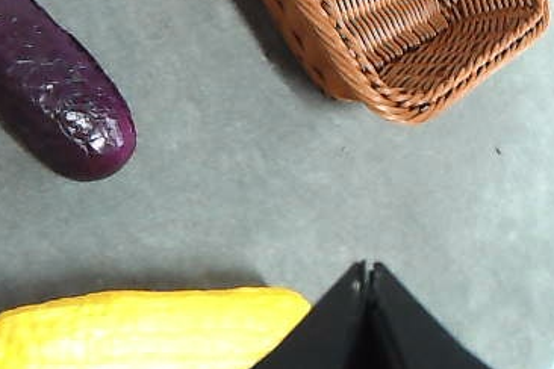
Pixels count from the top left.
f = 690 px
If a curtain were drawn across the photo starting from the right edge, would the eggplant be hidden before the centre is?
1) no
2) yes
1)
Scanning the image from left to right, is the corn passed before the eggplant?
1) no
2) yes
1)
